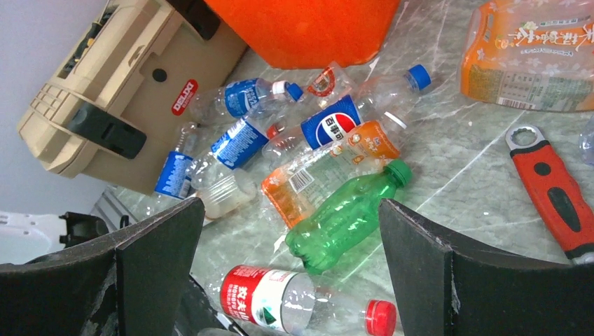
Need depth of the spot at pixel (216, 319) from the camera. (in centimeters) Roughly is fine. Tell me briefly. That's 41 centimetres.
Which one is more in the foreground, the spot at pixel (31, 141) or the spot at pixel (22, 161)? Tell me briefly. That's the spot at pixel (31, 141).
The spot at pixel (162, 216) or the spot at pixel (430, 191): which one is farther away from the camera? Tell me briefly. It would be the spot at pixel (430, 191).
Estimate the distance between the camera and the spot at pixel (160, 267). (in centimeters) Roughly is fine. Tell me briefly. About 11 centimetres from the camera.
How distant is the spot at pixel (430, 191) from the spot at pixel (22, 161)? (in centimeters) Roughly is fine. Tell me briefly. I get 76 centimetres.
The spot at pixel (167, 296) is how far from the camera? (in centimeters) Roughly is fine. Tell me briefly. Roughly 11 centimetres.
